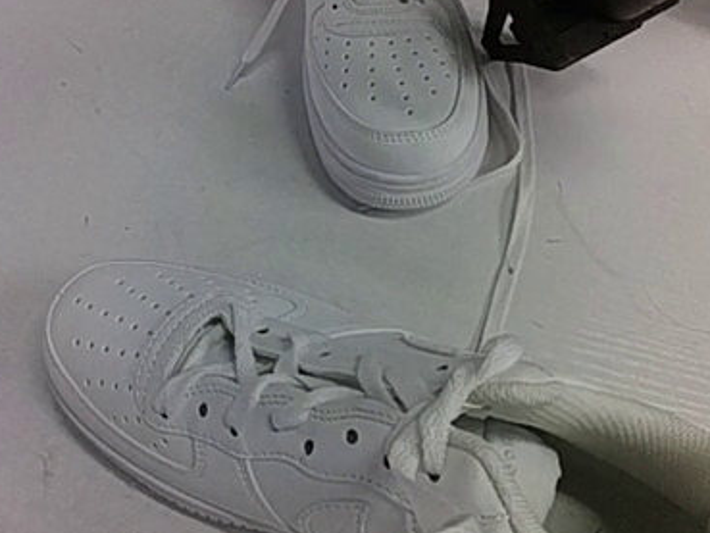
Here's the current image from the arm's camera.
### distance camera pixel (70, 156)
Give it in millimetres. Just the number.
344

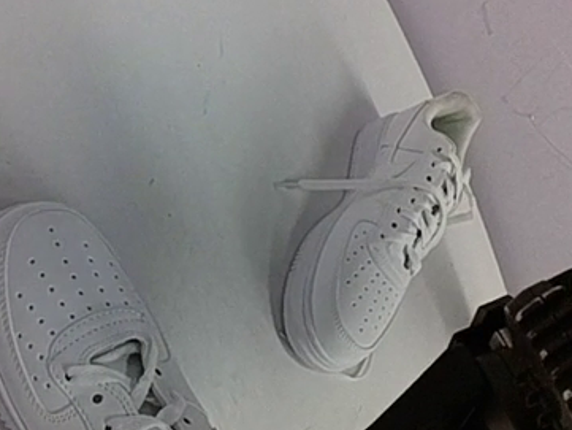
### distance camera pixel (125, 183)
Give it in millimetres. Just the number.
327

